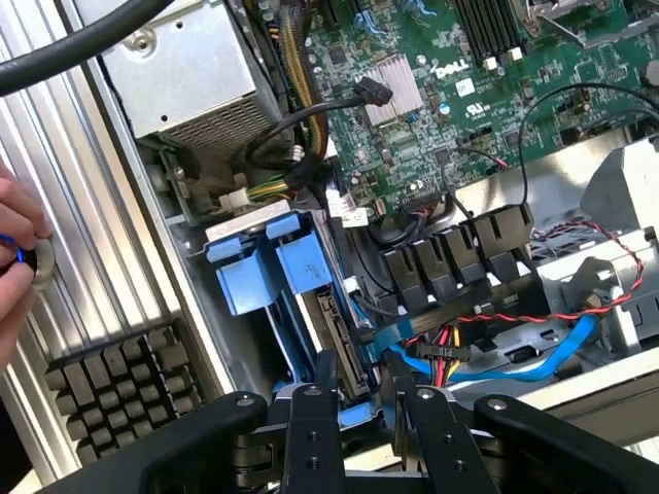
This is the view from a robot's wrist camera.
How far is the disk at (x=338, y=325) located from the spot at (x=404, y=128) in millimetres? Reply in plain English.
Answer: Straight-line distance, the disk at (x=338, y=325) to the spot at (x=404, y=128): 194 mm.
Quick one: depth of the disk at (x=338, y=325) in millimetres? Reply in plain English.
Answer: Measured from the camera, the disk at (x=338, y=325) is 213 mm away.
Which is farther away in this picture, the spot at (x=170, y=154) or the spot at (x=446, y=329)? Reply in plain English.
Answer: Depth comparison of the spot at (x=170, y=154) and the spot at (x=446, y=329): the farther is the spot at (x=170, y=154).
please estimate depth for the spot at (x=404, y=128)
Give it in millimetres. Reply in plain English.
Answer: Judging by eye, the spot at (x=404, y=128) is 333 mm from the camera.
which of the spot at (x=487, y=65) and the spot at (x=516, y=428) does the camera see from farther away
Reply in plain English.
Answer: In this photo, of the spot at (x=487, y=65) and the spot at (x=516, y=428), the more distant one is the spot at (x=487, y=65).
Let me know the depth of the spot at (x=103, y=408). Give it in millimetres. Reply in plain English.
Answer: The picture puts the spot at (x=103, y=408) at a depth of 349 mm.
Could you estimate how far the spot at (x=447, y=16) is from the camera in millimetres? Reply in plain English.
Answer: The spot at (x=447, y=16) is at a depth of 324 mm.
